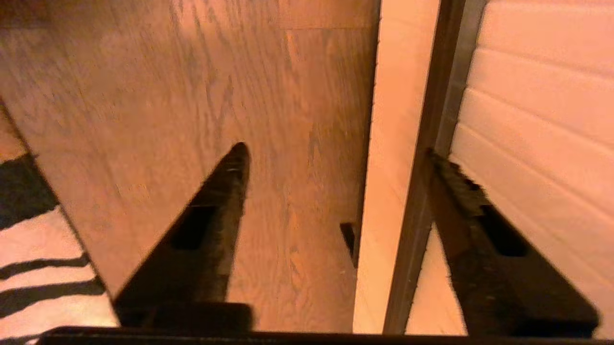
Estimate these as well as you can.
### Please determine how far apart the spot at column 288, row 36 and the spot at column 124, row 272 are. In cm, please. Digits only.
51.5

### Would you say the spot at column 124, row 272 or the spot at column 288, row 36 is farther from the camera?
spot at column 124, row 272

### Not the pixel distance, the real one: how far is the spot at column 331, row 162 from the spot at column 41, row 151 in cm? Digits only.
43.7

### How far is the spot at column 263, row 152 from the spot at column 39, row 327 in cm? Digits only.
53.1

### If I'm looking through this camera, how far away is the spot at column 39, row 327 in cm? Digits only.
56.5

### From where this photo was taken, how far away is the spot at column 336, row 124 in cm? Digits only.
49.6

